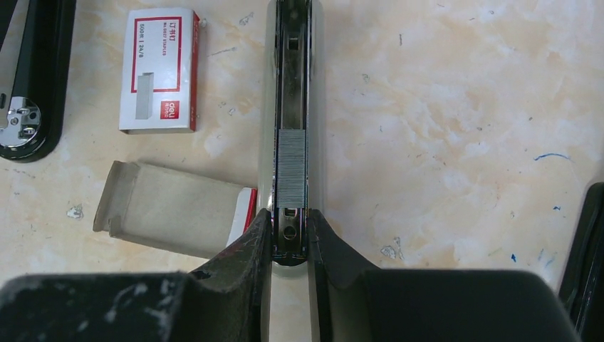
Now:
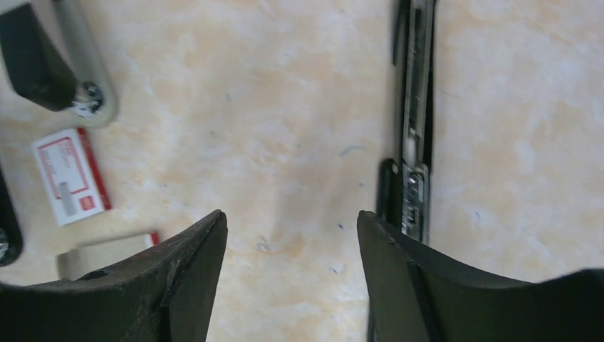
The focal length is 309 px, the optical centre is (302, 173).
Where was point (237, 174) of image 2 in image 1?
[384, 140]
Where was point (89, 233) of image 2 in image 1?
[151, 154]
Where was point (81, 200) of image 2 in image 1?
[163, 104]
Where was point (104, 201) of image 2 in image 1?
[192, 116]
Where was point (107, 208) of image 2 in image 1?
[191, 126]
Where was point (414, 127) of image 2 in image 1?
out of view
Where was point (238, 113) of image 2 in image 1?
[408, 62]
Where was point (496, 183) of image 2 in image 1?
out of view
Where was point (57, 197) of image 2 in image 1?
[132, 89]
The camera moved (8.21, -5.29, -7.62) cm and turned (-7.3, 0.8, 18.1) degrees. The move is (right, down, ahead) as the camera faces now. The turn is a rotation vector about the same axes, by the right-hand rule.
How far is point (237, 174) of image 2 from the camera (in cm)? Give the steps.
Same point in image 1: (384, 140)
Lens distortion: small
Without the rotation = (384, 140) rotated by (7.3, -0.8, -18.1) degrees = (361, 76)
Parallax in x = 361 - 237 = 124 px
Pixels from centre = 361 - 302 = 59 px
Depth = (focal length * move right - pixels from centre * move ahead) / parallax = (309 * 8.21 - 59 * (-7.62)) / 124 = (2536.89 - (-449.58)) / 124 = 2986.47 / 124 = 24.1 cm
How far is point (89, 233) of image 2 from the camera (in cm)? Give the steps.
Same point in image 1: (151, 154)
Lens distortion: small
Without the rotation = (151, 154) rotated by (7.3, -0.8, -18.1) degrees = (140, 164)
Parallax in y = 164 - 233 = -69 px
Pixels from centre = 164 - 173 = -9 px
Depth = (focal length * move down - pixels from centre * move ahead) / parallax = (309 * (-5.29) - (-9) * (-7.62)) / (-69) = (-1634.61 - 68.58) / (-69) = -1703.19 / (-69) = 24.7 cm
